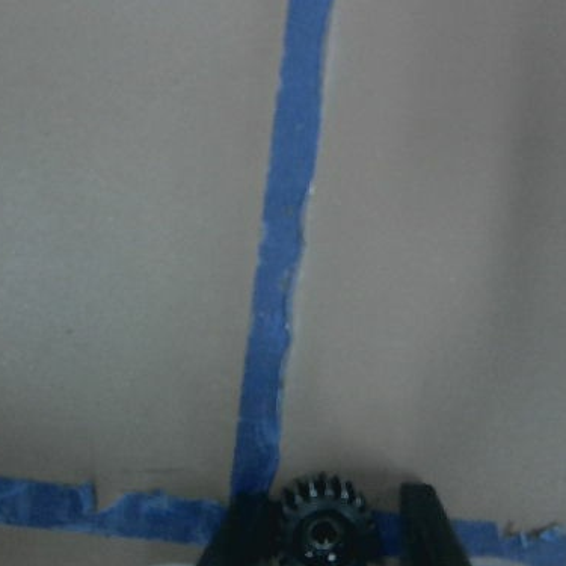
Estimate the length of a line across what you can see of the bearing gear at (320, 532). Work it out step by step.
True size ≈ 1.8 cm
Edge pixels: (281, 532), (375, 532)
Size in pixels = 375 − 281 = 94 px
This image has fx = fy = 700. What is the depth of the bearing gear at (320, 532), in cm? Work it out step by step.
Depth = focal length × true size / size in pixels = 700 × 1.8 / 94 = 13.4 cm
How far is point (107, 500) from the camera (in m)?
0.151
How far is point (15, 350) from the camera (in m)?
0.149
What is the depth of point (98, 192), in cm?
14.9
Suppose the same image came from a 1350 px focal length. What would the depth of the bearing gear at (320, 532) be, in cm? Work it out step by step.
Depth = focal length × true size / size in pixels = 1350 × 1.8 / 94 = 25.9 cm
